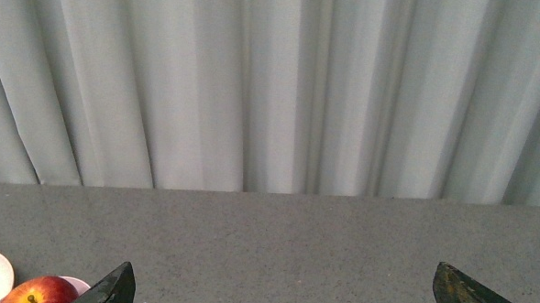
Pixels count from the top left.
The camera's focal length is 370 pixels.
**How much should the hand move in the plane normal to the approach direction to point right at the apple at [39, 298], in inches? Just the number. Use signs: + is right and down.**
(-8.4, 8.0)

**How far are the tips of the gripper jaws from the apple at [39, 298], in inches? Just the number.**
13.6

